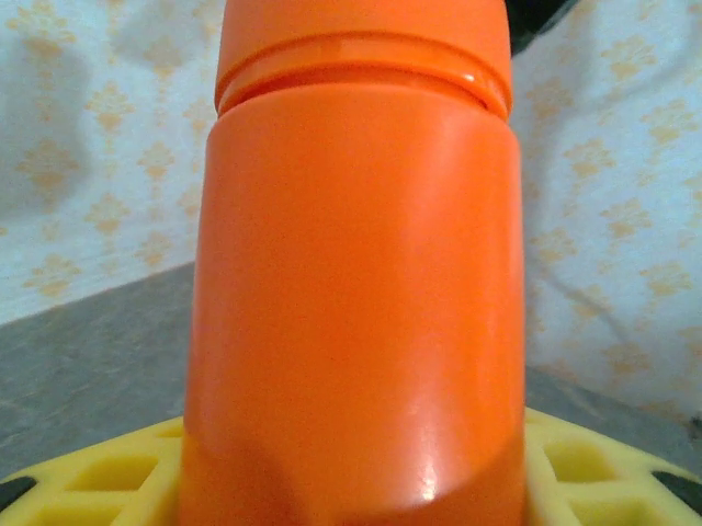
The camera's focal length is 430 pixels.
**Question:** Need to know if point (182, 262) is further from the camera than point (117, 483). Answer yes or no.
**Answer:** yes

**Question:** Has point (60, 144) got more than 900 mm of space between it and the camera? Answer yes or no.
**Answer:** no

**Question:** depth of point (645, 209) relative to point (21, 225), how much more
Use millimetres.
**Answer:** 120 mm

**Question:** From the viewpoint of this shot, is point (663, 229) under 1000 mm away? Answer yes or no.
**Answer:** yes

